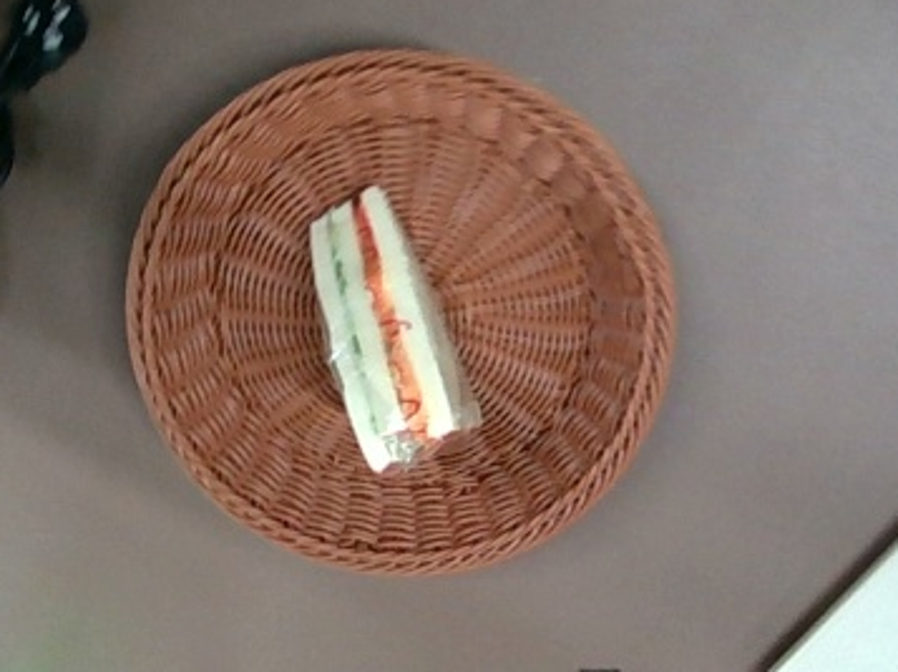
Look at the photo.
- basket (x, y): (212, 401)
- pixel of the sandwich: (388, 330)
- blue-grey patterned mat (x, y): not in this picture
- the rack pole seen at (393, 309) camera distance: not found
